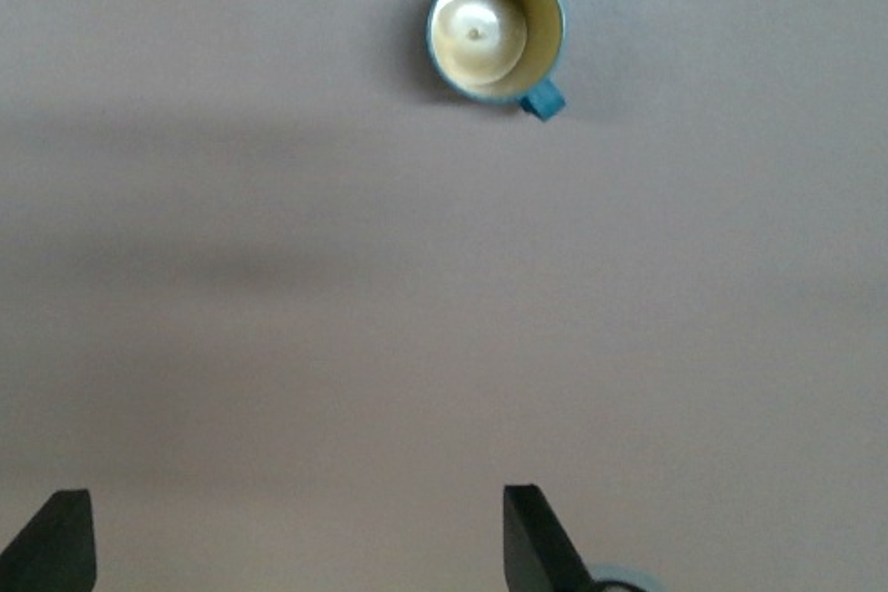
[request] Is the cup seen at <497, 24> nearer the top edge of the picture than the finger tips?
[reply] Yes.
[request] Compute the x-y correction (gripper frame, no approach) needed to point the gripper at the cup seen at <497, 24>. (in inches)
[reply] 4.8 inches to the right, 6.9 inches up.
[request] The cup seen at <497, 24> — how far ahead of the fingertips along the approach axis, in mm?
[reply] 358 millimetres.
